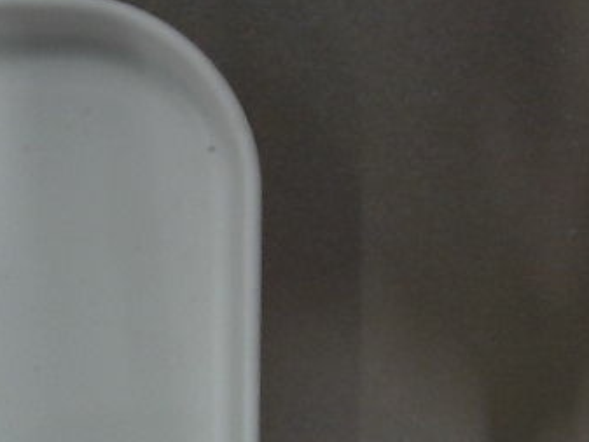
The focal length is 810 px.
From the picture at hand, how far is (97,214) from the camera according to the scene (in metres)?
0.161

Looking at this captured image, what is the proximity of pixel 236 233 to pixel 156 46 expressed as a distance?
0.039 meters

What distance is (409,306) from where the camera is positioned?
0.166m

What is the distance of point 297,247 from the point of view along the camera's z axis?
0.537 ft

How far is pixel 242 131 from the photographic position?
0.161 metres

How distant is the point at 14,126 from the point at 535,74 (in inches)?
4.07

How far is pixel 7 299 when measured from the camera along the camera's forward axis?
16.1 centimetres

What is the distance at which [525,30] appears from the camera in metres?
0.162

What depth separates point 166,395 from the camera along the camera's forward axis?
16.4 cm

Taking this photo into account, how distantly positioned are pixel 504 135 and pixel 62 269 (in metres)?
0.093

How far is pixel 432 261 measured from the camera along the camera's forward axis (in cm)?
16.5

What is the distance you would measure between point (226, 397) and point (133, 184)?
0.155 ft

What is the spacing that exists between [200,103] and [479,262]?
0.065 m

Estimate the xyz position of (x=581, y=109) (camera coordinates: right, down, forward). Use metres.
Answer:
(0.058, -0.023, 0.164)

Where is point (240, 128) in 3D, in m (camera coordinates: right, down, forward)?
(-0.011, -0.018, 0.161)

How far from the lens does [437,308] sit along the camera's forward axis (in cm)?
16.6

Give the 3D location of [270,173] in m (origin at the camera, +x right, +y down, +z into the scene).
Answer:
(-0.005, -0.009, 0.162)

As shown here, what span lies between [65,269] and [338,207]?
0.056 metres
